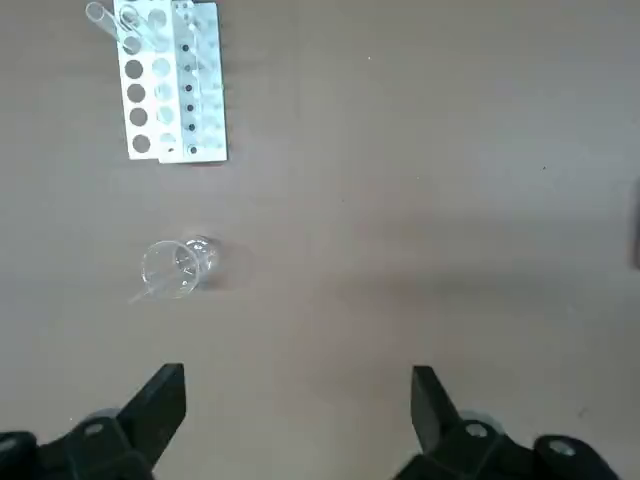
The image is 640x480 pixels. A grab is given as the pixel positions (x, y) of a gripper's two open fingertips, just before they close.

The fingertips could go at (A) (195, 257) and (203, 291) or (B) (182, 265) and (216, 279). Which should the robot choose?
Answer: B

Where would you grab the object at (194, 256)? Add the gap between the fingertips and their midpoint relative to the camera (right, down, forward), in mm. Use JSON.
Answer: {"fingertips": [[188, 271], [208, 277]], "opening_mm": 32, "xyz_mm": [-190, 45, 601]}

